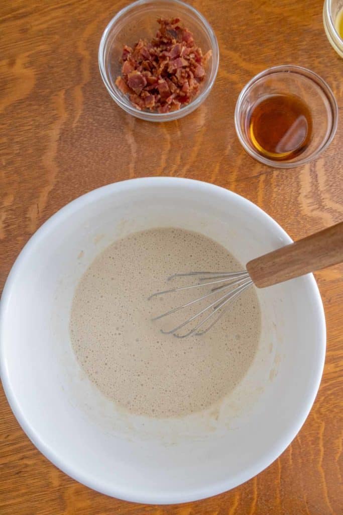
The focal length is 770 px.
[request] Length of the straight line joining the glass bowl of maple syrup at (x=286, y=116) and the small glass bowl at (x=300, y=89), in cm?
[reply] 2.5
[request] Tell me if the spot at (x=73, y=121) is beyond 90 centimeters from the camera. Write 1 for yes and 0 for no.
[reply] 0
[request] Estimate the camera's range to the small glass bowl at (x=300, y=89). In cm, please.
[reply] 63.0
